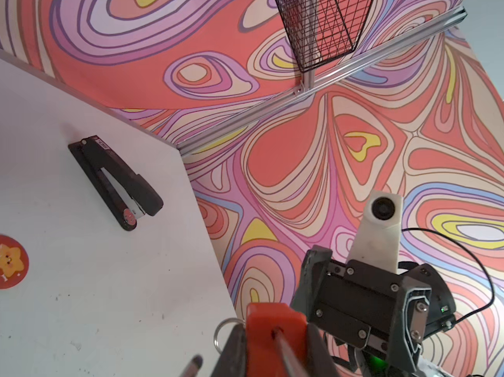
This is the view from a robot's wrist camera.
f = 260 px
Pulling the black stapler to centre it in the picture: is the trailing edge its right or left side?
Left
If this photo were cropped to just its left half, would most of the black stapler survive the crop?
Yes
